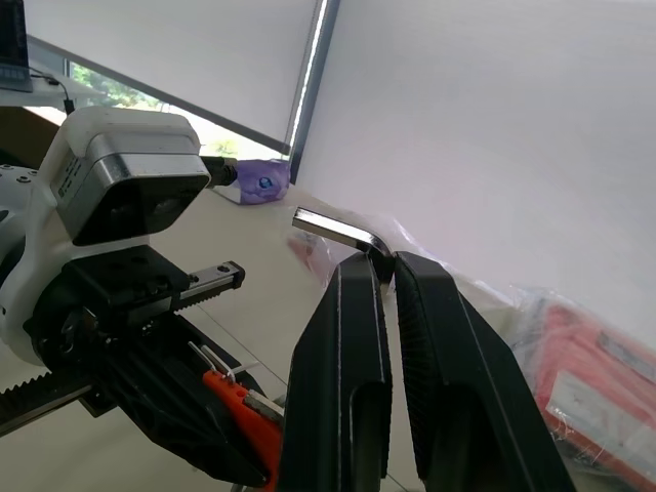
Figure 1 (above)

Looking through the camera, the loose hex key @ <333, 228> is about ten centimetres away.
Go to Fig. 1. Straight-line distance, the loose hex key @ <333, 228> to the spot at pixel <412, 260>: two centimetres.
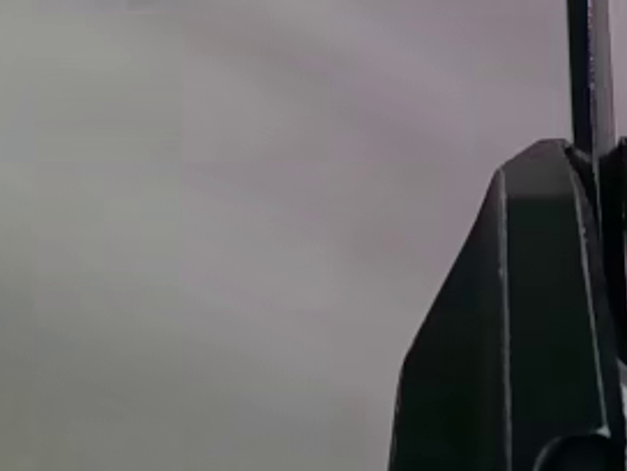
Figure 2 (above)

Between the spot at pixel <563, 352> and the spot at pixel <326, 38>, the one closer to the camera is the spot at pixel <563, 352>.
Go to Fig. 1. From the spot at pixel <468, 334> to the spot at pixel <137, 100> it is one hundred twenty-six centimetres.
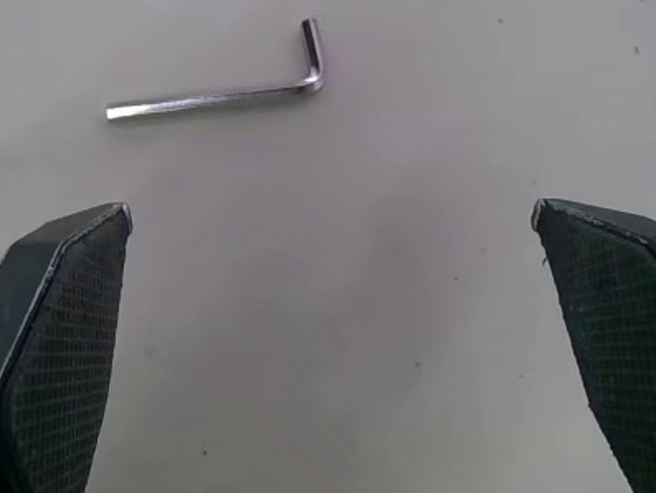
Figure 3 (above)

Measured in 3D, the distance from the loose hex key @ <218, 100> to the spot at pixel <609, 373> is thirteen centimetres.
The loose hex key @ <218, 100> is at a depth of eighteen centimetres.
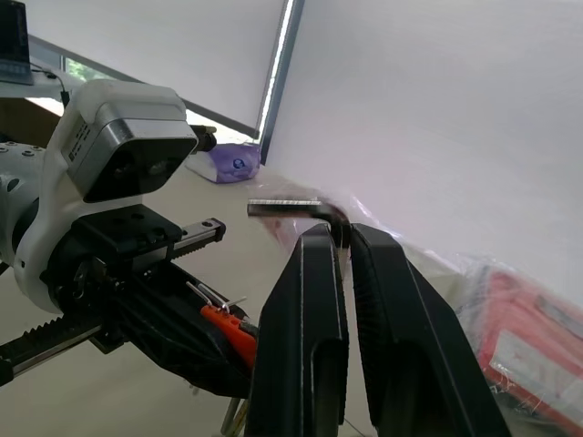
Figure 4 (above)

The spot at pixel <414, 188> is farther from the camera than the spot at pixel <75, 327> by fifty-nine centimetres.
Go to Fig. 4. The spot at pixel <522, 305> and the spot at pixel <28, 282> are fifty centimetres apart.
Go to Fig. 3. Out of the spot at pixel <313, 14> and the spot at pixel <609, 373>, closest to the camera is the spot at pixel <609, 373>.
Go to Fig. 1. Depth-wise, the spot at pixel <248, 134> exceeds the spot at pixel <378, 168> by fifteen centimetres.
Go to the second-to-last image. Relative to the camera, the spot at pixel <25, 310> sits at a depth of six centimetres.
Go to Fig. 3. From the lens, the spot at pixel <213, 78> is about nineteen centimetres away.
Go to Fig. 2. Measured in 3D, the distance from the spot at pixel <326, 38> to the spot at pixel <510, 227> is eight centimetres.
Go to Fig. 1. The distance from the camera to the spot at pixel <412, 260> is nine centimetres.
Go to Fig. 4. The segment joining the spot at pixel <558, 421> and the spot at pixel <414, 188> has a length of fifty-one centimetres.
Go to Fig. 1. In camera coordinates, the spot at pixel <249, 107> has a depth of ninety-five centimetres.
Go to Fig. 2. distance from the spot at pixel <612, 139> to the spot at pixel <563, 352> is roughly four centimetres
